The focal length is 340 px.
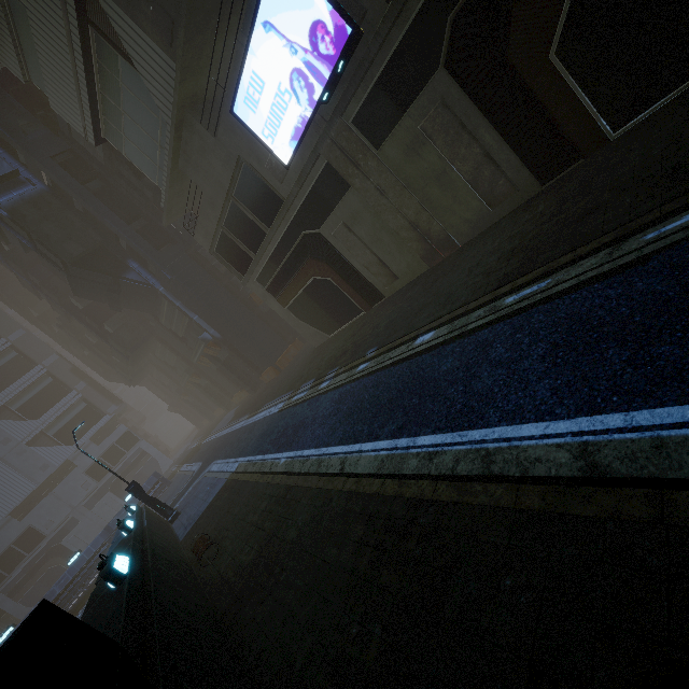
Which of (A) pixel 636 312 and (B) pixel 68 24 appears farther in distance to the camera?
(B) pixel 68 24

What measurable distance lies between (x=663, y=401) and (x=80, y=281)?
115ft

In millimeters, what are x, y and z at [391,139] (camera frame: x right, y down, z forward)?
(1522, -6665, 11195)

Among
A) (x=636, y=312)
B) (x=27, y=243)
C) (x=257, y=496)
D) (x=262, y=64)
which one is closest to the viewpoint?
(x=636, y=312)

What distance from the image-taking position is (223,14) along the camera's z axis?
12.4 m

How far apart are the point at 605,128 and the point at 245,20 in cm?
1099

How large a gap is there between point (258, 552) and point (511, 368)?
6.57 m

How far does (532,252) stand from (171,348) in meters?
39.0

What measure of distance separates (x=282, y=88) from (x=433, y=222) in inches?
268

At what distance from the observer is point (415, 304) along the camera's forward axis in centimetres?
1188

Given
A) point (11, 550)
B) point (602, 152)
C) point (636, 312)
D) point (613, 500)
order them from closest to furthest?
point (613, 500), point (636, 312), point (602, 152), point (11, 550)

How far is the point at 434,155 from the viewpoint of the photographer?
35.7ft

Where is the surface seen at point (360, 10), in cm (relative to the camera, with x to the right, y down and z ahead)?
(42, -894, 921)

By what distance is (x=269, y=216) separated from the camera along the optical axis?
55.4 ft

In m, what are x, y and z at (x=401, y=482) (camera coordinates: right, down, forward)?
(0.88, 2.16, 5.39)

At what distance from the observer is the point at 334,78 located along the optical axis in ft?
34.5

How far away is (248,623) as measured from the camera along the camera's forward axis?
19.5 feet

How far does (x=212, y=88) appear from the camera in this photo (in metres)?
15.0

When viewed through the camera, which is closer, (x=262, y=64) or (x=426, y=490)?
(x=426, y=490)

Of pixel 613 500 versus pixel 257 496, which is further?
pixel 257 496

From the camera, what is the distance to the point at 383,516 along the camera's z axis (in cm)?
517

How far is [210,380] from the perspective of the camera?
39562 mm

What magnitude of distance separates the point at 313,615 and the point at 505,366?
15.1 ft
